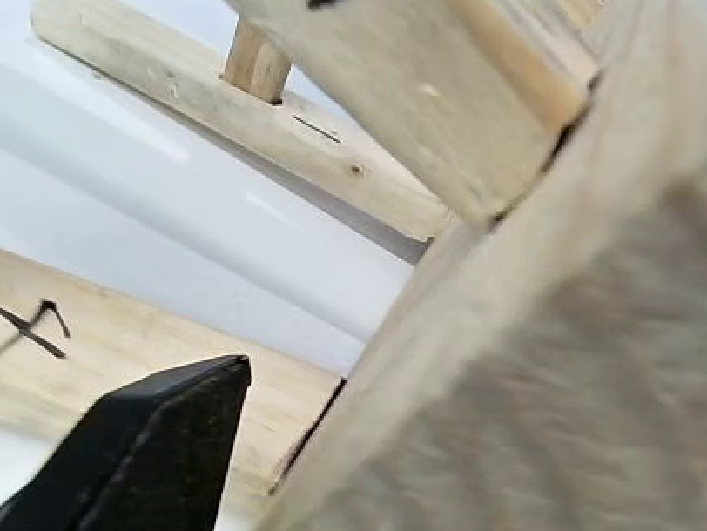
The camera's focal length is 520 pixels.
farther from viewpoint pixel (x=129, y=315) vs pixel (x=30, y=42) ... pixel (x=30, y=42)
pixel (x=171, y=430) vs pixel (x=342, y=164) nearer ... pixel (x=171, y=430)
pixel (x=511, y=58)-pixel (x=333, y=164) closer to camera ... pixel (x=511, y=58)
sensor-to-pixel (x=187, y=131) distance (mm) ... 231
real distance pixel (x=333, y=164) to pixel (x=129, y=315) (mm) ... 115
